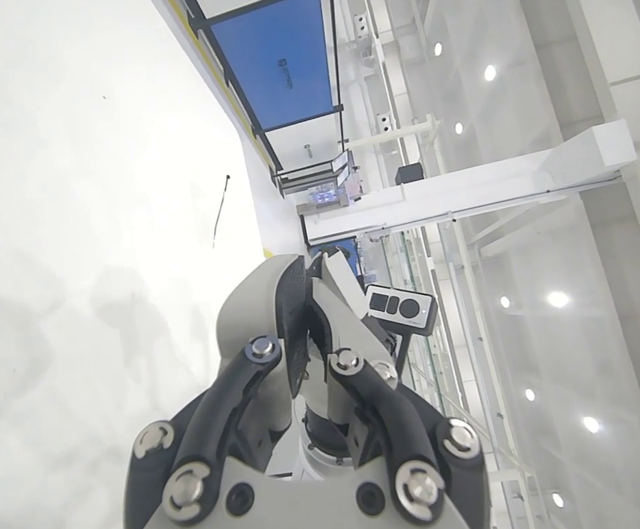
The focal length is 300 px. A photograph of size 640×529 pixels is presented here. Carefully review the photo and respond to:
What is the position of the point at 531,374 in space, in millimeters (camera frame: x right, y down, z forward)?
(2471, 1291, 3786)

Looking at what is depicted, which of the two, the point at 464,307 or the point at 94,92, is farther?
the point at 464,307

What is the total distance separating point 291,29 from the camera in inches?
69.80

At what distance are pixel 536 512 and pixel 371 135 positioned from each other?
17.112 ft

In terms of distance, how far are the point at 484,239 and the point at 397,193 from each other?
1.66m

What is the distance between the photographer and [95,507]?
17.8cm

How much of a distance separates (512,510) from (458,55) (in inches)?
229.84

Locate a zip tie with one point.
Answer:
(223,208)

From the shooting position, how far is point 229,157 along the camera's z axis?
56.9cm

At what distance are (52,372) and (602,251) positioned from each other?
12.603ft

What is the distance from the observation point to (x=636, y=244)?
2.70 meters

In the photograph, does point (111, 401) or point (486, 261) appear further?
point (486, 261)

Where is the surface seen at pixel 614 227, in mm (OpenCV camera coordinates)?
(2532, -324, 2823)

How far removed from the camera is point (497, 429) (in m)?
4.26

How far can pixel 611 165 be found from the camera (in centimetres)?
247.5

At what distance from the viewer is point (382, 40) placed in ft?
14.56

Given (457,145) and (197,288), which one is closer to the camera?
(197,288)

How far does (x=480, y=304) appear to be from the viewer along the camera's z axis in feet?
14.29
